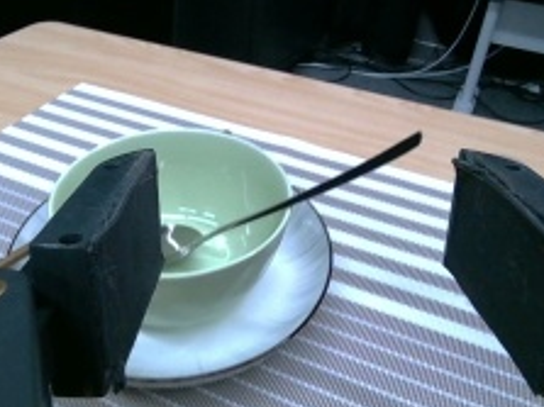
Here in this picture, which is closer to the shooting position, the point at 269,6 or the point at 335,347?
the point at 335,347

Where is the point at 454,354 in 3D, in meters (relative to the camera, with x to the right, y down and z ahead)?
(0.098, 0.081, 0.291)

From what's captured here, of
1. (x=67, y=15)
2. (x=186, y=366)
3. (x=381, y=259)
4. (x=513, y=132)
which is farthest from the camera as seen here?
(x=67, y=15)

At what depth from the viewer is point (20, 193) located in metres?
0.375

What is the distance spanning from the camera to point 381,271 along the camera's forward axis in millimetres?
336

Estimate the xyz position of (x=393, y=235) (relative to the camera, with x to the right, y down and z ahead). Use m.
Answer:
(0.083, 0.021, 0.364)

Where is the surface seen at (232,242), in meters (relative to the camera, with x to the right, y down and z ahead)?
(-0.022, 0.021, 0.298)

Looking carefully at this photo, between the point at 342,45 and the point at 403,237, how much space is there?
1956 mm

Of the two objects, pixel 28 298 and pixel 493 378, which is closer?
pixel 28 298

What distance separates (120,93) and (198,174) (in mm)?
223

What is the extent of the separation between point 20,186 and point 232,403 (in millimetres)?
231

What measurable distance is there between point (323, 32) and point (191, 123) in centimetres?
177.5

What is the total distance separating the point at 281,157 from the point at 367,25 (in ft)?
6.077

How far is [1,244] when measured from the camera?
335mm

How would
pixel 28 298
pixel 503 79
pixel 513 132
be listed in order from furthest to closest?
pixel 503 79, pixel 513 132, pixel 28 298

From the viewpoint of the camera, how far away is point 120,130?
448 mm

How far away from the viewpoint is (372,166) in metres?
0.239

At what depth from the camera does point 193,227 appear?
1.044 ft

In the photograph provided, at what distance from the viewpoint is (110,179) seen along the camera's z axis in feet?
0.300

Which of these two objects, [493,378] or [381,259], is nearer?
[493,378]

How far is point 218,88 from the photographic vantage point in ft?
1.698

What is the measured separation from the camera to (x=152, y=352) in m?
0.271

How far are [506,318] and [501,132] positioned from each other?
43.8cm
